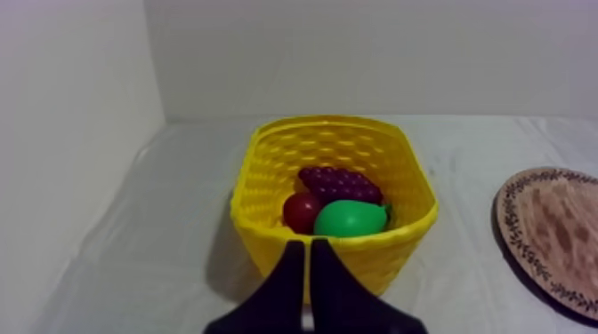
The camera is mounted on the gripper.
(1) Find the grapes and give the pixel. (Use "NOT_FOUND" if it's out of view.)
Solution: [340, 184]
(2) Depth estimate for the red fruit at pixel [301, 212], please. No need to be exact. (Use "NOT_FOUND" if it's out of view.)
Solution: 392 millimetres
(3) Which is nearer in depth, the spot at pixel [490, 64] or the spot at pixel [42, 253]?
Solution: the spot at pixel [42, 253]
